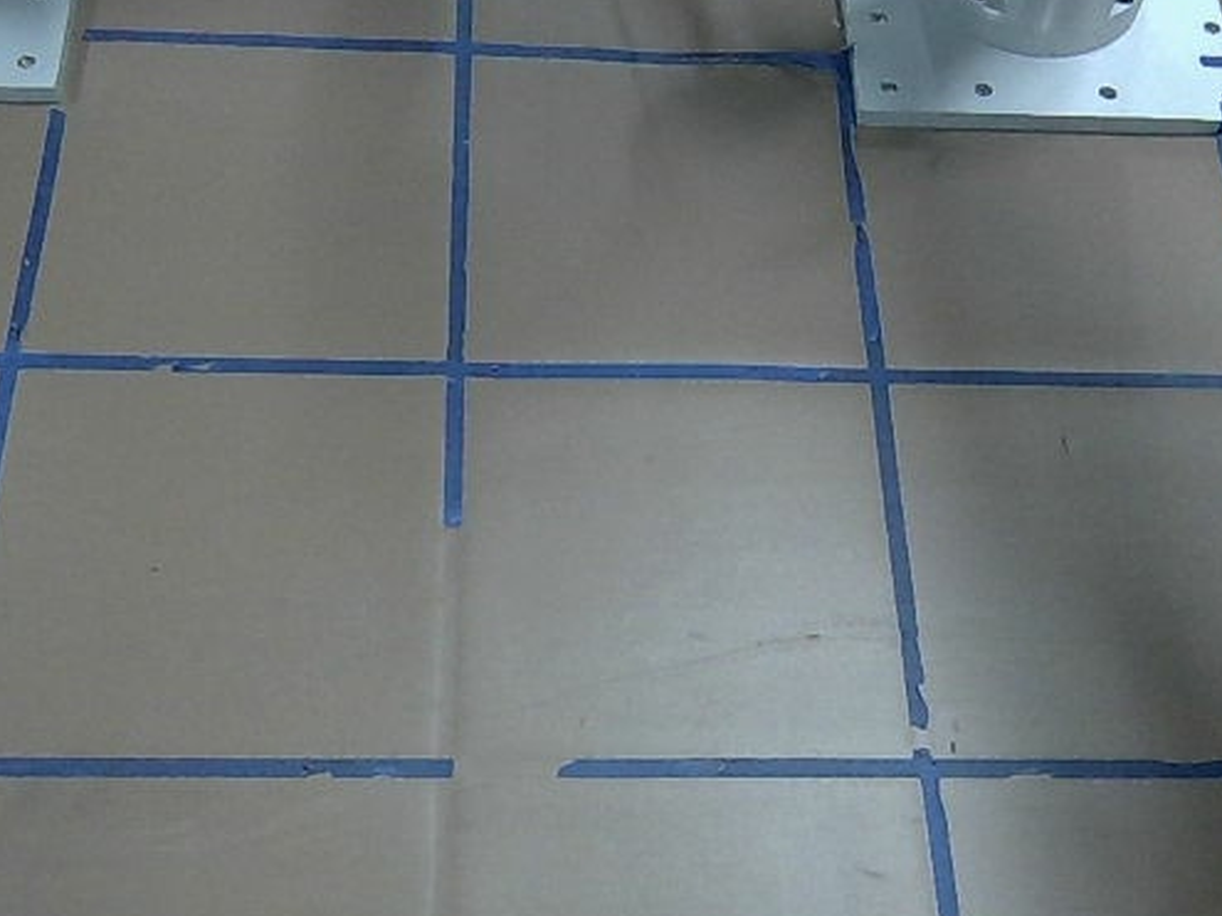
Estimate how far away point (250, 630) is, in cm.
88.4
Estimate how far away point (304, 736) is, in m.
0.858
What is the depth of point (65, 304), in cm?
98.2
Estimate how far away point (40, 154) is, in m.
1.035
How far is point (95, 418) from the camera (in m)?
0.946
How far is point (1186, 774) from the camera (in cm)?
87.0
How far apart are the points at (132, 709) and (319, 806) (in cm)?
10.9
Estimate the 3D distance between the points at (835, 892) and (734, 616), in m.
0.153
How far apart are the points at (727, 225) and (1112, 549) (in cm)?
29.4
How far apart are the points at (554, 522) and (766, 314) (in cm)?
18.6
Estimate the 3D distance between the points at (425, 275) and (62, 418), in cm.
22.0
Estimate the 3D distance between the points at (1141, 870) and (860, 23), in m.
0.559
